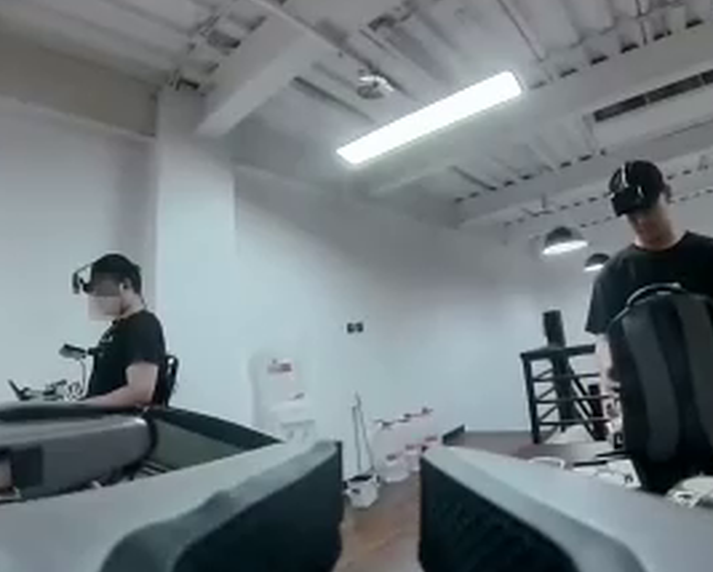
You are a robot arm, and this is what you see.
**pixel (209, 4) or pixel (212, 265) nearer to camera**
pixel (209, 4)

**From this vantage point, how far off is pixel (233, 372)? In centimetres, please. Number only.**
247

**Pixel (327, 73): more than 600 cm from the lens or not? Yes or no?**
No.

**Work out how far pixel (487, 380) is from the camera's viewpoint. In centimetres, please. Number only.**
502

